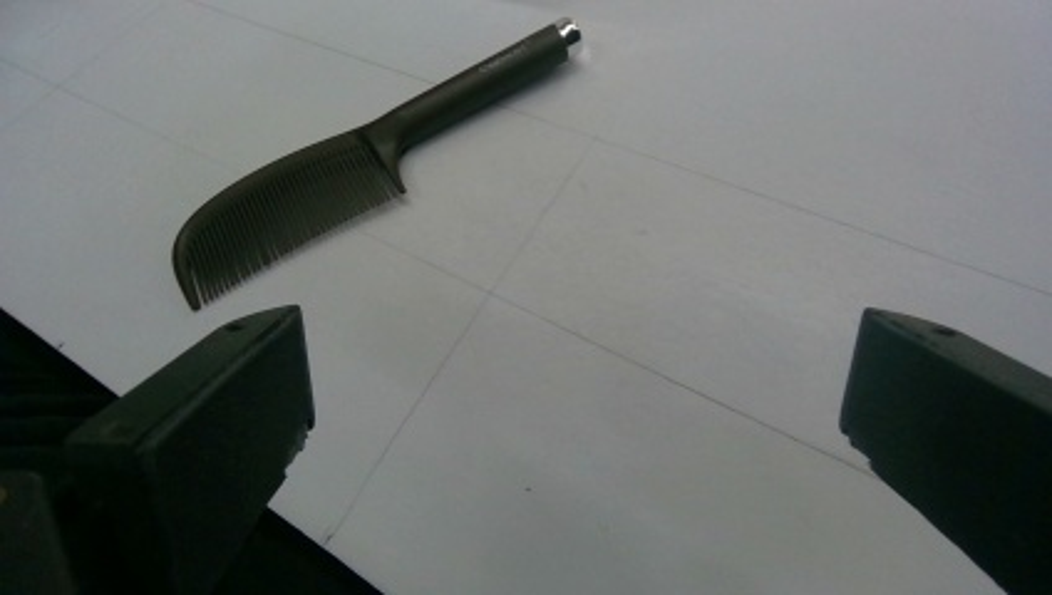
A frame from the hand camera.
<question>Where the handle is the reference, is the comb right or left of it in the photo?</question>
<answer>left</answer>
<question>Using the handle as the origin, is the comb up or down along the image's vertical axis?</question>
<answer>down</answer>
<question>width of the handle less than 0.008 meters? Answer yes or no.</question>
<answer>no</answer>
